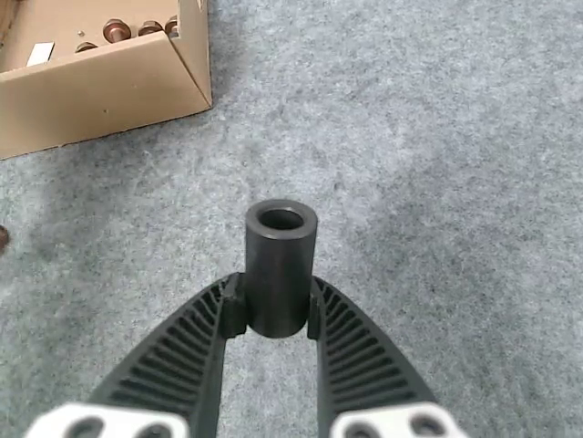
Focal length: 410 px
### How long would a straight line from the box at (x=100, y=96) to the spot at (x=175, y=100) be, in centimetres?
Approximately 5 cm

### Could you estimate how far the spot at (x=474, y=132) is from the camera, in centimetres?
Approximately 25 cm

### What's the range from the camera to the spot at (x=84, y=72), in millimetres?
Approximately 245 mm

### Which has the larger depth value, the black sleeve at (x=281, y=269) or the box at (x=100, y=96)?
The box

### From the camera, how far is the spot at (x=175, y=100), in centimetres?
Approximately 28 cm

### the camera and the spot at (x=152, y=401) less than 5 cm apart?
No

